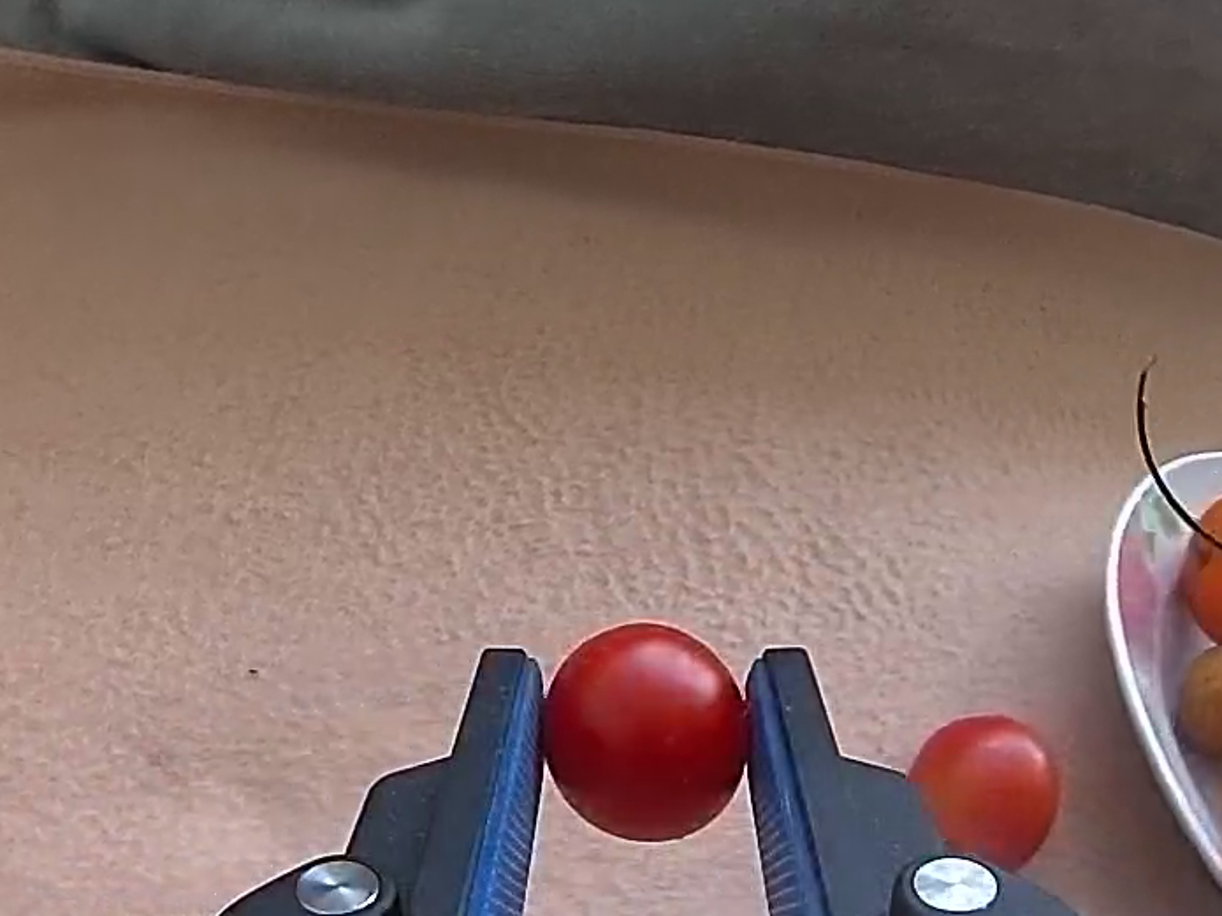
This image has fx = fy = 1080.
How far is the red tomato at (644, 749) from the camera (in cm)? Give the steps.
Physical size ≈ 2.4 cm
Opposite edges: (644, 623), (644, 839)
Size in the image = 839 - 623 = 216 px
Distance = focal length · physical size / size in the image = 1080 · 2.4 / 216 = 12.0 cm
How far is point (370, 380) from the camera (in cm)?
24.8
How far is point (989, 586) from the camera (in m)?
0.26
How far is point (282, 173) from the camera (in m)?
0.29
